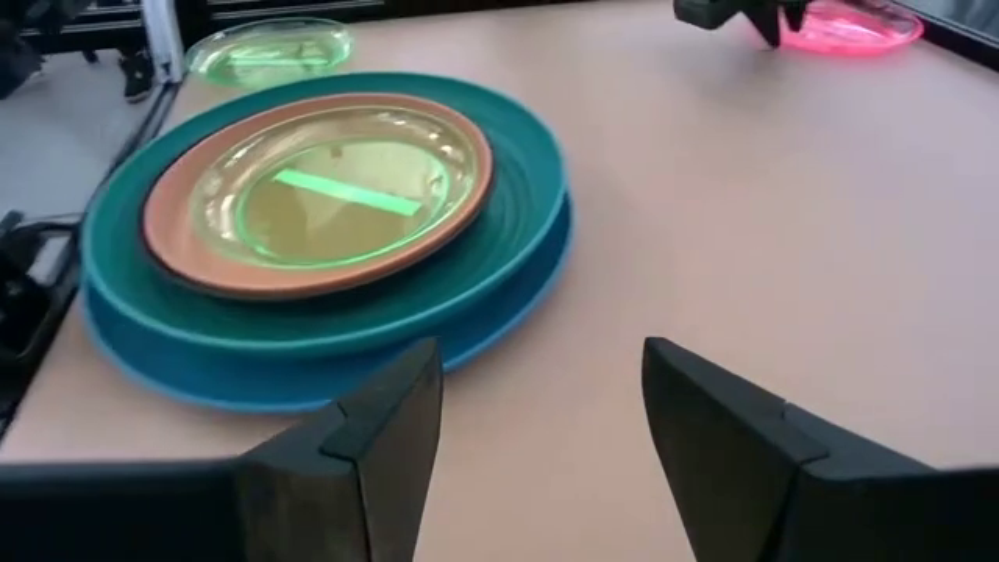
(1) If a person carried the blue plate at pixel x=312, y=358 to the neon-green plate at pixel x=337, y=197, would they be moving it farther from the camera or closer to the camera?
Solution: farther
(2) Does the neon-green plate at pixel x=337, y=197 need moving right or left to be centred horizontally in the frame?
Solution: right
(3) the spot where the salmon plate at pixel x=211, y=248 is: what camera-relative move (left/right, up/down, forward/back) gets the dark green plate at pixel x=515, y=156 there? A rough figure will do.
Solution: left by 6 in / down by 2 in / back by 2 in
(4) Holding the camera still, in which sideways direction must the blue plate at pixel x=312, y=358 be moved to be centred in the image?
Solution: right
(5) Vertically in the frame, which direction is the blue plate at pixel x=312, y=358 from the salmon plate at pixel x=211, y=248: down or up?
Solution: down
